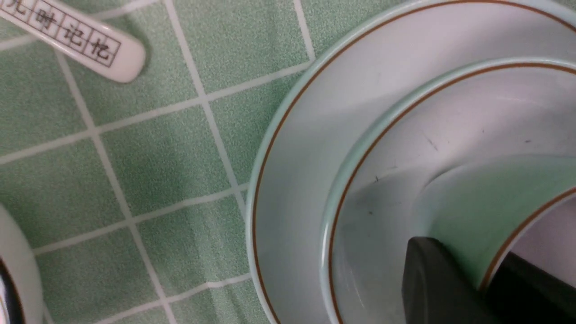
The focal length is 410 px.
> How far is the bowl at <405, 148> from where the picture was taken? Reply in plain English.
The bowl at <405, 148> has a depth from the camera of 175 millimetres.
